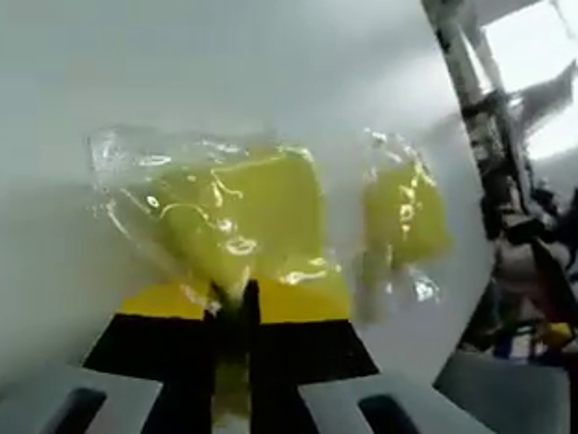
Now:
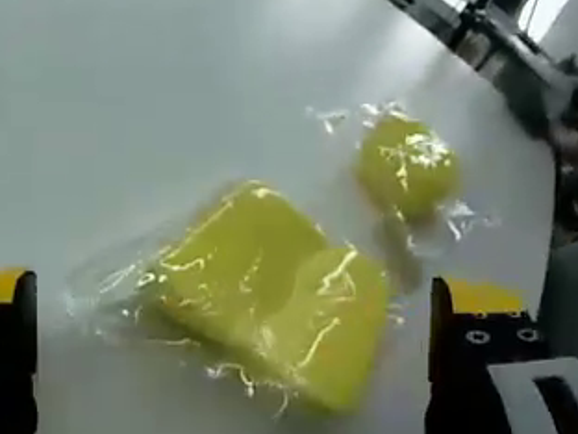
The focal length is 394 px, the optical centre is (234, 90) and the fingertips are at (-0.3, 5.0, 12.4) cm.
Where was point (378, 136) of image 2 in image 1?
[400, 175]
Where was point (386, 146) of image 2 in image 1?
[407, 190]
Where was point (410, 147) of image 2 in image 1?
[420, 202]
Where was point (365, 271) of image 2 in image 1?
[338, 288]
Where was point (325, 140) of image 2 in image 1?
[357, 151]
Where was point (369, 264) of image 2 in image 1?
[342, 284]
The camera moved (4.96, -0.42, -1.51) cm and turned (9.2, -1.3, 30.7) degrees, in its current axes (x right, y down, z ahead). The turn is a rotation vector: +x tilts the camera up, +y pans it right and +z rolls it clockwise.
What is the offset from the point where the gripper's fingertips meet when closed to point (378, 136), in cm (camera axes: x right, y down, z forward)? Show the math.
In image 1: (400, 175)
Lens distortion: too large to triangulate
Estimated depth: about 26.1 cm
Right of the camera: about 10.1 cm
Down from the camera: about 3.2 cm
From the fingertips = (right, down, depth) - fingertips = (10.1, 3.2, 26.1) - (-0.3, 5.0, 12.4) = (10.4, -1.8, 13.7) cm
Would the fingertips close on that exact spot? no
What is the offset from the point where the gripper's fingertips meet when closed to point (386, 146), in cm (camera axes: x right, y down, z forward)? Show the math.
In image 1: (407, 190)
Lens distortion: too large to triangulate
Estimated depth: about 25.4 cm
Right of the camera: about 10.5 cm
Down from the camera: about 3.9 cm
From the fingertips = (right, down, depth) - fingertips = (10.5, 3.9, 25.4) - (-0.3, 5.0, 12.4) = (10.8, -1.1, 13.0) cm
Would the fingertips close on that exact spot? no
